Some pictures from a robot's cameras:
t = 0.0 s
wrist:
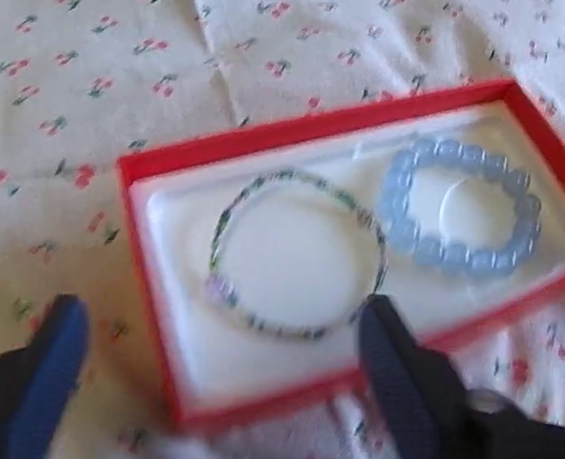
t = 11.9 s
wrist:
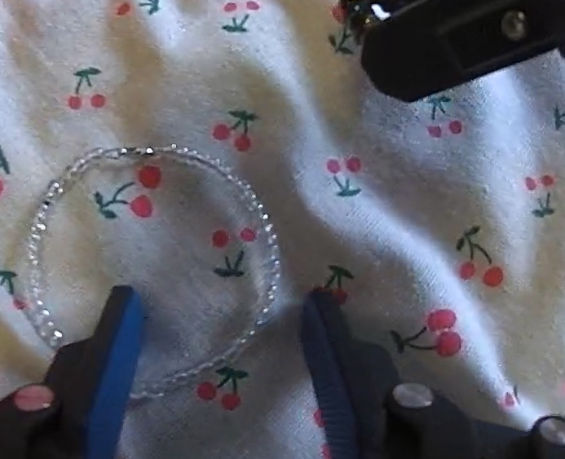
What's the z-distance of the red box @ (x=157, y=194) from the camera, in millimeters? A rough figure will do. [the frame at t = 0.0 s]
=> 173mm
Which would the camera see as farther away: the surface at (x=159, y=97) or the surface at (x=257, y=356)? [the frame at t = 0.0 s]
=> the surface at (x=159, y=97)
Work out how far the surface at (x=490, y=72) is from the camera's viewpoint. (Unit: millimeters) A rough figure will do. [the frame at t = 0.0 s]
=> 264mm
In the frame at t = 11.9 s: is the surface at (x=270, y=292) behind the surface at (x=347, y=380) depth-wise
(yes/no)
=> yes
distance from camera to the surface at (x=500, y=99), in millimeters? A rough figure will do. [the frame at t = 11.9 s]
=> 139mm
